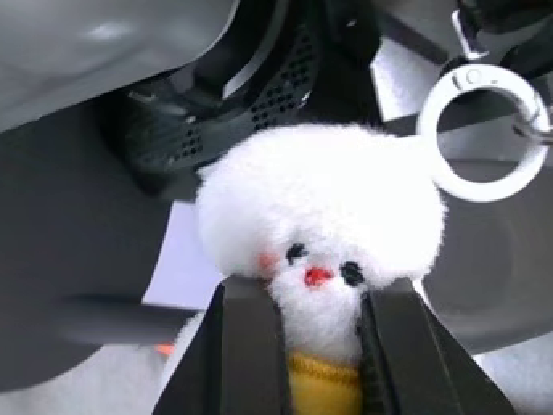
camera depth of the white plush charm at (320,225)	8.9 cm
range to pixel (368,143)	10.1 cm
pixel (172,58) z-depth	15.9 cm
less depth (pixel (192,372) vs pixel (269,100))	pixel (192,372)
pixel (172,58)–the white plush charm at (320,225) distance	8.6 cm
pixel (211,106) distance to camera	22.2 cm
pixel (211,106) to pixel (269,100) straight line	2.0 cm
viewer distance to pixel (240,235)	9.2 cm
